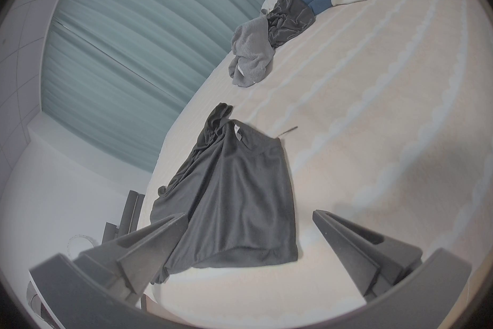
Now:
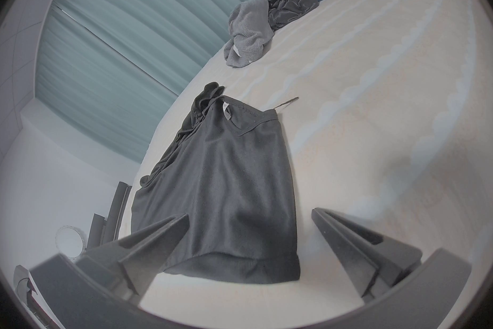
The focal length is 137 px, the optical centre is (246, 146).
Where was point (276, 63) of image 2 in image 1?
[278, 87]
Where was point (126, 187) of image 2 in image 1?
[136, 195]
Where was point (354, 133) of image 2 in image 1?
[336, 159]
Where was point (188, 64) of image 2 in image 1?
[191, 74]
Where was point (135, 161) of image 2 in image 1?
[146, 171]
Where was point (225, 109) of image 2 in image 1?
[236, 131]
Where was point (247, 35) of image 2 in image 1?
[250, 58]
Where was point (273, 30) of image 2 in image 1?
[274, 48]
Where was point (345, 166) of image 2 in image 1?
[328, 184]
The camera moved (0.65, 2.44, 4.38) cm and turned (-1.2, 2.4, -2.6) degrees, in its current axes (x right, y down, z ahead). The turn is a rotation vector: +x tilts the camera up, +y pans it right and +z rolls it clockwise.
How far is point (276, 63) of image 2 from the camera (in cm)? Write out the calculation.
Same point in image 1: (278, 87)
Lens distortion: too large to triangulate
Estimated depth ~ 21.0 cm
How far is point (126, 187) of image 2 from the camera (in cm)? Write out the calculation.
Same point in image 1: (136, 195)
Lens distortion: too large to triangulate
Estimated depth ~ 177.0 cm
